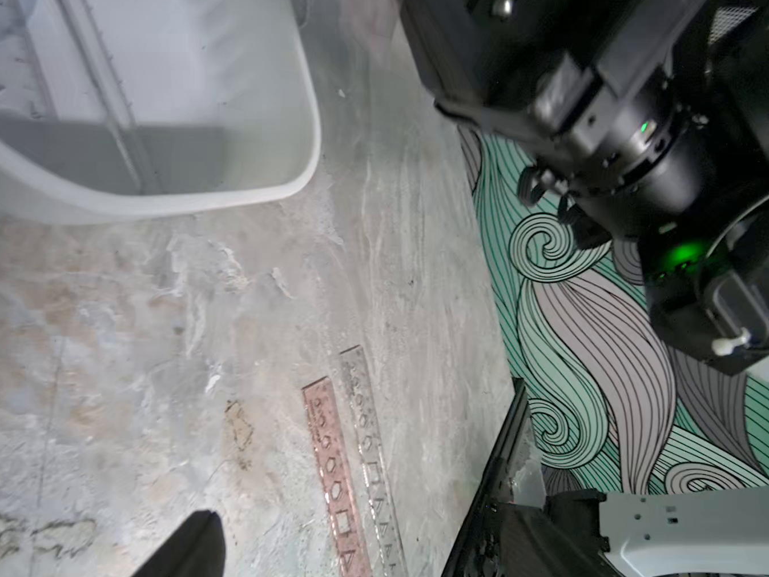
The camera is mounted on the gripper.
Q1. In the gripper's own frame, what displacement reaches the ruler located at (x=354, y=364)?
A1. 0.8 cm left, 9.5 cm down, 20.5 cm forward

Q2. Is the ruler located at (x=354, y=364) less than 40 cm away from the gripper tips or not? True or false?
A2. true

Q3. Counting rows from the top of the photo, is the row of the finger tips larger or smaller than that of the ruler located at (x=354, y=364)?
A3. larger

